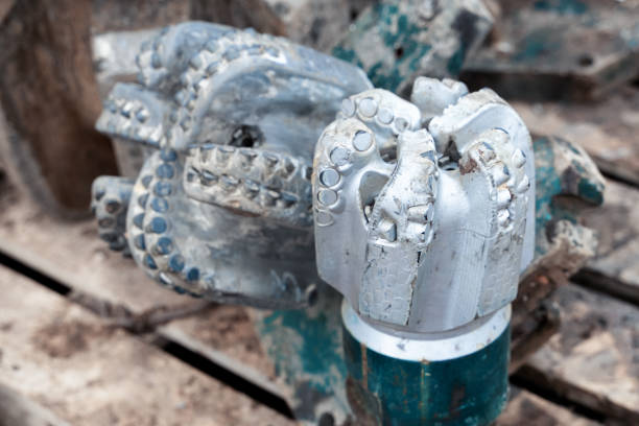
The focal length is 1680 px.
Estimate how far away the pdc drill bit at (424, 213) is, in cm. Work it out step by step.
Opposite edges: (426, 77), (426, 333)
Real span ≈ 18.8 cm
Span in pixels = 333 - 77 = 256 px
Depth = focal length * real span / span in pixels = 1680 * 18.8 / 256 = 123.4 cm
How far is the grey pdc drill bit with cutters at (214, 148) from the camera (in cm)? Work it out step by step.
Opposite edges: (252, 30), (189, 293)
Real span ≈ 22.0 cm
Span in pixels = sqrt((252 - 189)^2 + (293 - 30)^2) = 270 px
Depth = focal length * real span / span in pixels = 1680 * 22.0 / 270 = 136.9 cm
